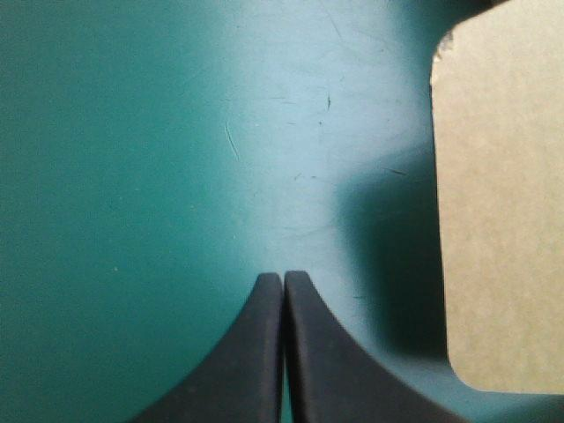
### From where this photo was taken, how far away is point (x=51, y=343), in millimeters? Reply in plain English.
Estimated at 184 millimeters.

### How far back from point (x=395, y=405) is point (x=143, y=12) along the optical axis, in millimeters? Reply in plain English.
Roughly 160 millimeters farther from the camera.

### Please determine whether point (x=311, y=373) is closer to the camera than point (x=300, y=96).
Yes

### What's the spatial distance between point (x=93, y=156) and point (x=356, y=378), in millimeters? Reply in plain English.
172 millimeters

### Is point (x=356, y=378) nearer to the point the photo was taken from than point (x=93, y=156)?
Yes

